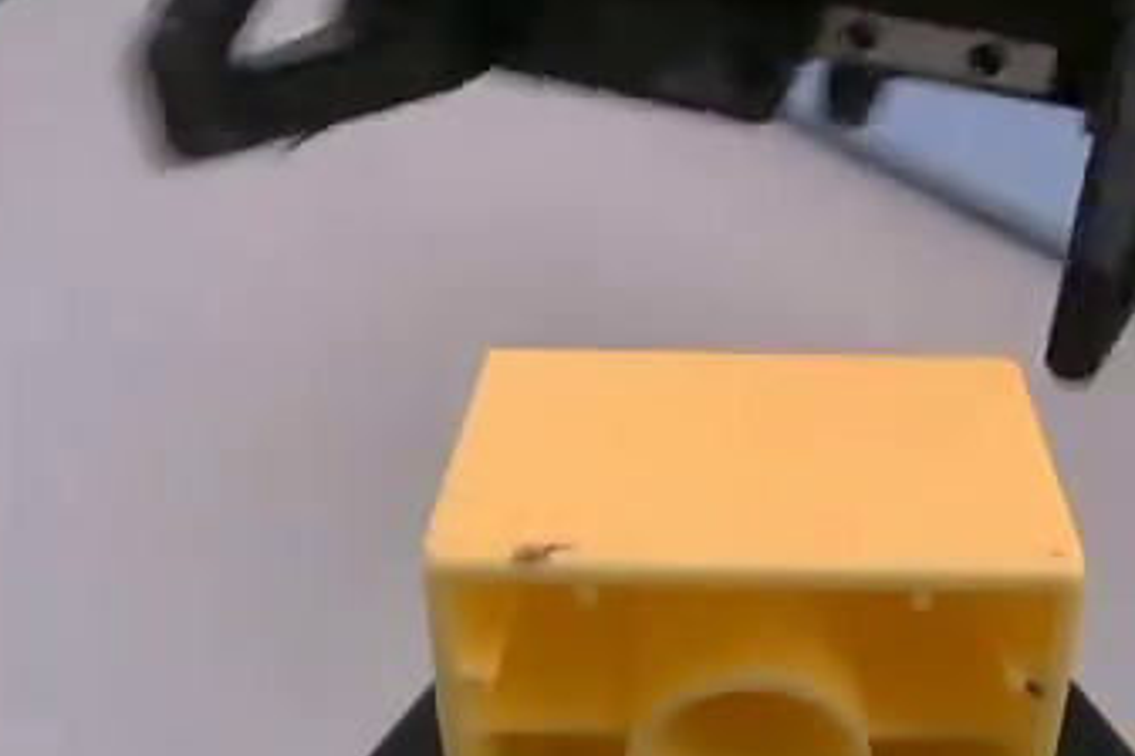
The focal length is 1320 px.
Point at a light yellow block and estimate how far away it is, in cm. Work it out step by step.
Position in the image: (754, 602)
Edges: (440, 696), (1062, 696)
Size in pixels = 1062 - 440 = 622 px
Physical size ≈ 3.3 cm
Depth = focal length × physical size / size in pixels = 1320 × 3.3 / 622 = 7.0 cm
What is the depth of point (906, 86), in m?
0.58
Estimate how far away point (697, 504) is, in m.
0.07
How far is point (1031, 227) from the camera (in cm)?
53.3
